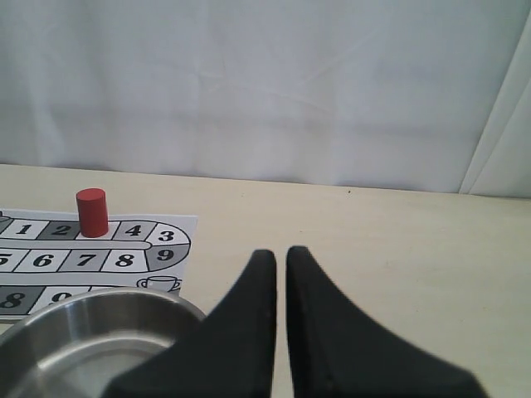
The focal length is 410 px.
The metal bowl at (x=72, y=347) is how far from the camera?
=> approx. 14.3 inches
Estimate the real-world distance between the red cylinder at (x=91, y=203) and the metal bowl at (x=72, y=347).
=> approx. 7.8 inches
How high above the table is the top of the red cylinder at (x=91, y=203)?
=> approx. 2.1 inches
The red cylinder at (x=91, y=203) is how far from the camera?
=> approx. 20.2 inches
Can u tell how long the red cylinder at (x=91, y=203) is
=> approx. 2.5 inches
